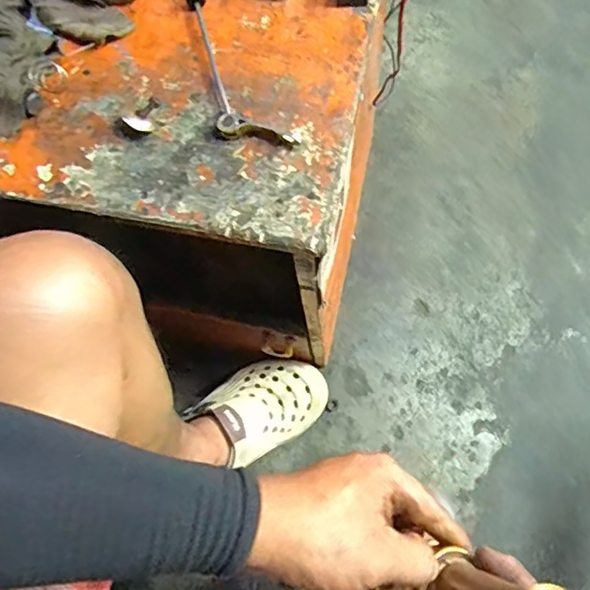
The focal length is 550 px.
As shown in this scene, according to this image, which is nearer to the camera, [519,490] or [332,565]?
[332,565]

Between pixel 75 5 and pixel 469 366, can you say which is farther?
pixel 469 366

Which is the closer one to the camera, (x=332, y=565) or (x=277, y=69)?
(x=332, y=565)

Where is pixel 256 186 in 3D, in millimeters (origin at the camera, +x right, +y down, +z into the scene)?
(-29, -87, 441)

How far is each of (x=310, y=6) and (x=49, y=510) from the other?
442mm

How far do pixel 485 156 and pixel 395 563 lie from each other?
82.0 cm

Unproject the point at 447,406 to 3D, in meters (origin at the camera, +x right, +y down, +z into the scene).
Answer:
(0.235, 0.170, 0.838)

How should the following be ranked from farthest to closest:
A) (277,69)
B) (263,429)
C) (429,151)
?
1. (429,151)
2. (263,429)
3. (277,69)

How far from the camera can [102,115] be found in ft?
1.546

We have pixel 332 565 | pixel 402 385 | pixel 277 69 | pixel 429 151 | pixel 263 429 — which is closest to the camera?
pixel 332 565

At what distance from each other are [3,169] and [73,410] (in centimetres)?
21.5

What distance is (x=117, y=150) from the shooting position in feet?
1.519

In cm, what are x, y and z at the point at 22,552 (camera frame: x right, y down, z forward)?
(-13.4, 12.7, 30.0)

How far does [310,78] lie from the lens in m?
0.469

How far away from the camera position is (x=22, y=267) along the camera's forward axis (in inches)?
14.48

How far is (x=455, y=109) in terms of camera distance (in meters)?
1.011

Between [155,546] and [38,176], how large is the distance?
0.301 m

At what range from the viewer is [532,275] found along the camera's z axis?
0.889 metres

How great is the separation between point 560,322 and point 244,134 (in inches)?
25.41

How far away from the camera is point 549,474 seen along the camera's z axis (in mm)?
795

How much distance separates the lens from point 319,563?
316mm

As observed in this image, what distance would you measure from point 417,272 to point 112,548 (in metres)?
0.697

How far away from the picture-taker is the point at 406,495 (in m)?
0.358
